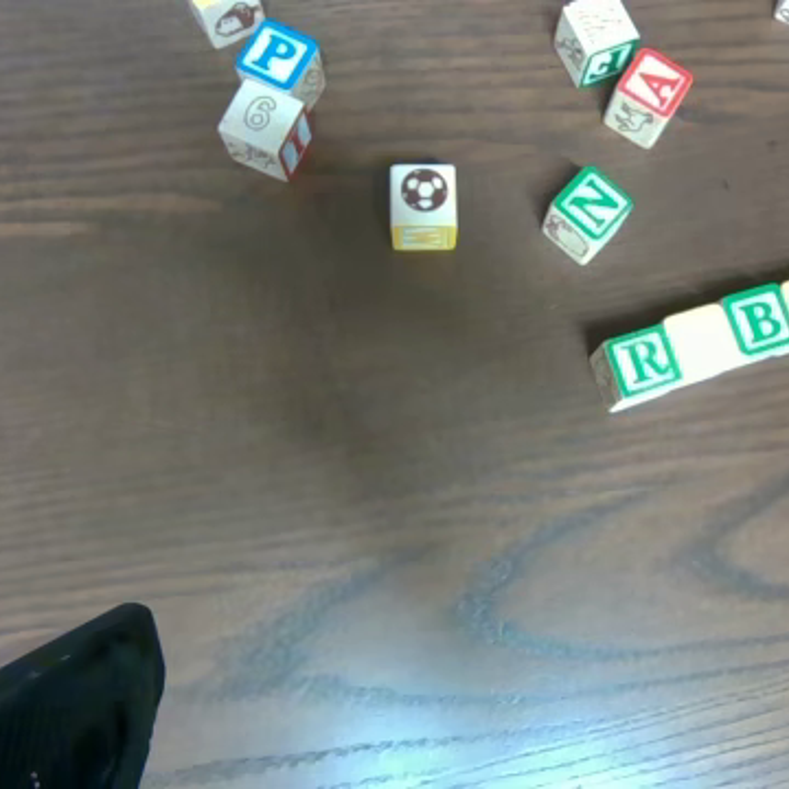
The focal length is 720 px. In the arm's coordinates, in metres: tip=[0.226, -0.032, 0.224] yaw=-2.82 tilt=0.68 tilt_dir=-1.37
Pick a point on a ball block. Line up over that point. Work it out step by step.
Ball block: at (264, 128)
Going straight down, the gripper lands at: (441, 583)
Offset right in the picture ≈ -0.087 m
Offset up in the picture ≈ 0.200 m
Picture right, in the arm's axes = (cos(yaw), sin(yaw)) = (cos(-2.82), sin(-2.82)) = (-0.949, -0.316)
Picture up, in the arm's axes = (-sin(yaw), cos(yaw)) = (0.316, -0.949)
Move = offset right * picture right + offset up * picture up = -0.087 * (-0.949, -0.316) + 0.200 * (0.316, -0.949) = (0.146, -0.162) m
Target = tip + move = (0.226, -0.032) + (0.146, -0.162) = (0.372, -0.194) m
Distance to move = sqrt(0.146^2 + (-0.162)^2) = 0.218 m
Lined up before the move (within 0.02 m)? 0.218 >= 0.02, so no
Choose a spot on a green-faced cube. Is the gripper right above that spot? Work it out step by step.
Green-faced cube: at (634, 364)
Going straight down, the gripper lands at: (441, 583)
Offset right in the picture ≈ 0.083 m
Offset up in the picture ≈ 0.097 m
Picture right, in the arm's axes = (cos(yaw), sin(yaw)) = (cos(-2.82), sin(-2.82)) = (-0.949, -0.316)
Picture up, in the arm's axes = (-sin(yaw), cos(yaw)) = (0.316, -0.949)
Move = offset right * picture right + offset up * picture up = 0.083 * (-0.949, -0.316) + 0.097 * (0.316, -0.949) = (-0.048, -0.118) m
Target = tip + move = (0.226, -0.032) + (-0.048, -0.118) = (0.178, -0.150) m
Distance to move = sqrt((-0.048)^2 + (-0.118)^2) = 0.127 m
Lined up (within 0.02 m)? 0.127 >= 0.02, so no
